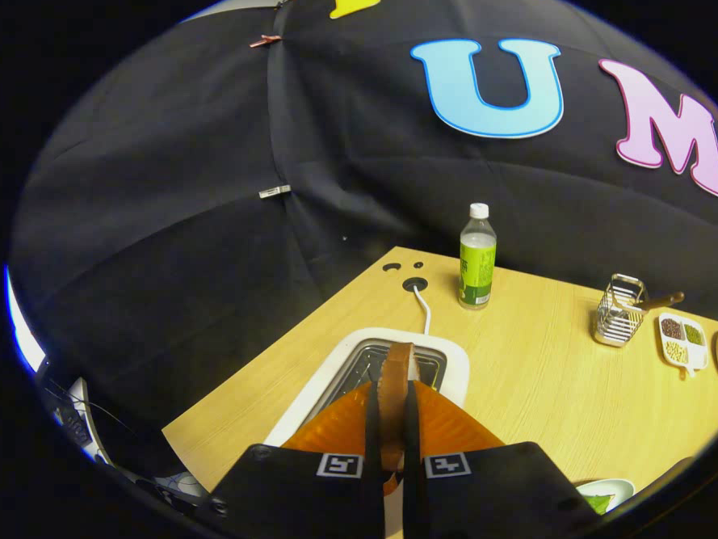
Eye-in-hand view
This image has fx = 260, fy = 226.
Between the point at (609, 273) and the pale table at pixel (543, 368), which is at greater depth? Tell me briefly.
I'd go with the point at (609, 273).
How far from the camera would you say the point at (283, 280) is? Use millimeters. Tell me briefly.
856 millimetres or so.
